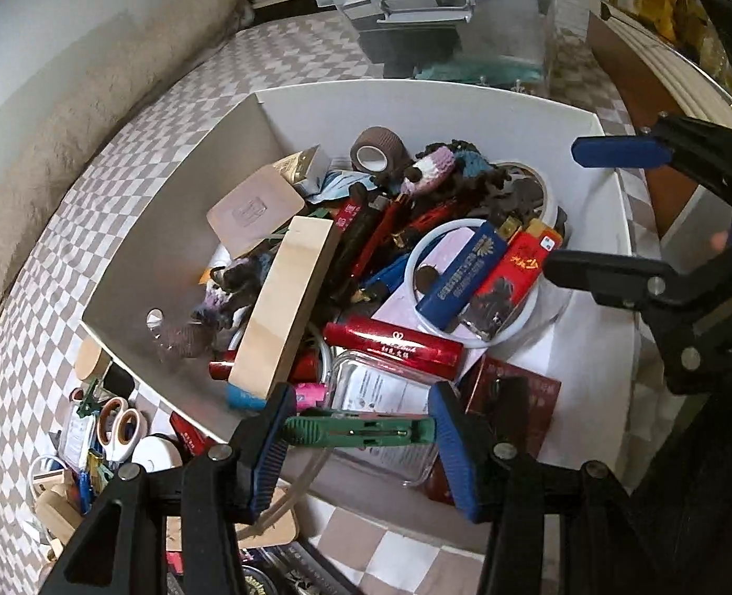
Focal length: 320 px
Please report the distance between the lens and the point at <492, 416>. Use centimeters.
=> 15.3 cm
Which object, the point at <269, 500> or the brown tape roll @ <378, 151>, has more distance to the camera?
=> the brown tape roll @ <378, 151>
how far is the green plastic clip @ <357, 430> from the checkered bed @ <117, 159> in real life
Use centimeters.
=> 78.9 cm
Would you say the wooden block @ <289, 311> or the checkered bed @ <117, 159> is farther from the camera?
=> the checkered bed
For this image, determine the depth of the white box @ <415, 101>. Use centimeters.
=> 22.1 cm
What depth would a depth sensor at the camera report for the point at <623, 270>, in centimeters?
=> 8.5 cm
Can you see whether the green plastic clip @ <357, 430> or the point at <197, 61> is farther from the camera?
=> the point at <197, 61>
